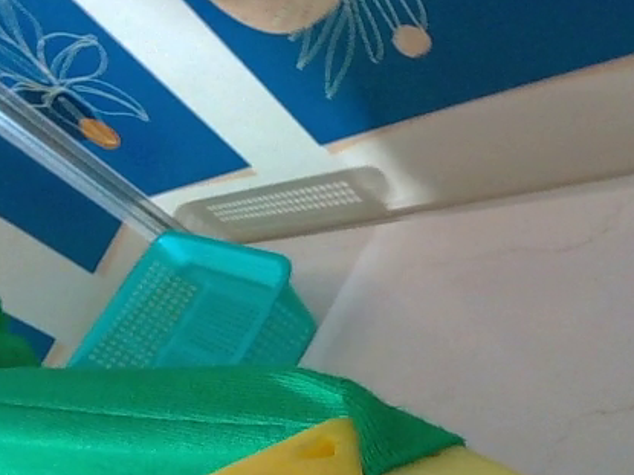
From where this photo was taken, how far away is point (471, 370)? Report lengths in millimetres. 563 mm
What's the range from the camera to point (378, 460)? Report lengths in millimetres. 76 mm
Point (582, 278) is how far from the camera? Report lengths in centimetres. 54.2 cm
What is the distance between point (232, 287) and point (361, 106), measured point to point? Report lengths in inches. 14.1 in
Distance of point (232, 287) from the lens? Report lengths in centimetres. 87.9 cm
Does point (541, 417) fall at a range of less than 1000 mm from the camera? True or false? True
